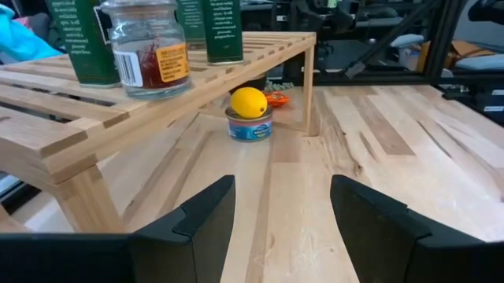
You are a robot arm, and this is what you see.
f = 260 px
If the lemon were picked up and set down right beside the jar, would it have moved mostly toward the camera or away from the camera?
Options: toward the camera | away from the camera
toward the camera

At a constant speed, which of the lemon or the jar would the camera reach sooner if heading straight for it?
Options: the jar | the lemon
the jar

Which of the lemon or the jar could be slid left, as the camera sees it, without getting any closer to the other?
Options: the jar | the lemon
the jar

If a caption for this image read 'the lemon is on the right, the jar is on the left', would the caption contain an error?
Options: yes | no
no

